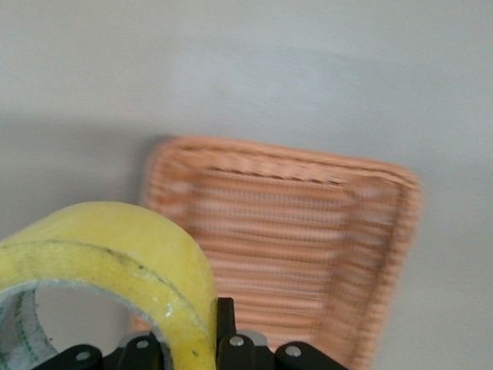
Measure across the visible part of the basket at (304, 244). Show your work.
Real size ≈ 23.8 cm
Edge pixels: (143, 195), (398, 277)
Size in the image = √((398 - 143)² + (277 - 195)²) = 268 px
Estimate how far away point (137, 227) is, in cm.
12.2
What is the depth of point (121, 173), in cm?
32.0
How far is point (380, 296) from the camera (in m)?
0.308
